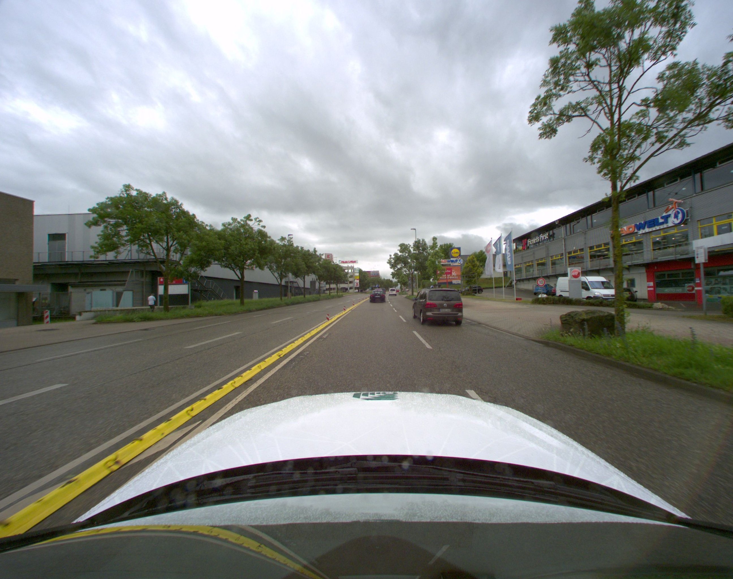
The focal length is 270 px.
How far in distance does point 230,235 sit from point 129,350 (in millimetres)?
20735

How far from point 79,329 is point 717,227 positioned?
1722 inches

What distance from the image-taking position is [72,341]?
10.7 meters

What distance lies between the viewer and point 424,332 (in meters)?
9.46

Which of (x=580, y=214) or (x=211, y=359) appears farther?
(x=580, y=214)

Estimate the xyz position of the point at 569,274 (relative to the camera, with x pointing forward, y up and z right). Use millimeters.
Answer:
(20547, 1006, 14861)

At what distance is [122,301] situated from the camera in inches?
1106

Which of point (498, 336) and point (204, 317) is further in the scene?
point (204, 317)

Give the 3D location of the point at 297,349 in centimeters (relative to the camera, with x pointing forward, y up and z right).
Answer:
(689, -154, -186)

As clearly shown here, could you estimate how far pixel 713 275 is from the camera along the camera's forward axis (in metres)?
22.5

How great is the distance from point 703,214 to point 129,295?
54.0 meters

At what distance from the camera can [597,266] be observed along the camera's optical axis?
32.5m

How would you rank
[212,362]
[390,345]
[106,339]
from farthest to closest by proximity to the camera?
[106,339] > [390,345] > [212,362]

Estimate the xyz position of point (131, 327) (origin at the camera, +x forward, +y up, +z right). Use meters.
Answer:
(14.63, -2.07, -12.84)

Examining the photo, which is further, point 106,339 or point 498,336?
point 106,339

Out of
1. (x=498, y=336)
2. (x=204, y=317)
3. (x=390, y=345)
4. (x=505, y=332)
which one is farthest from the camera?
(x=204, y=317)

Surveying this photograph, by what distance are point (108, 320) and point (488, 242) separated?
34002mm

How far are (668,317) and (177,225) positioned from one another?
2572cm

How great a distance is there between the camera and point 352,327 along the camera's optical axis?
1112 cm

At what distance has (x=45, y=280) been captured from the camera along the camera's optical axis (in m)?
32.3

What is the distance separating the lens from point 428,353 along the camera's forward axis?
6340 mm

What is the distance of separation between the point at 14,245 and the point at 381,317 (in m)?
29.9

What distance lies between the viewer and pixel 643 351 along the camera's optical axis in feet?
17.5
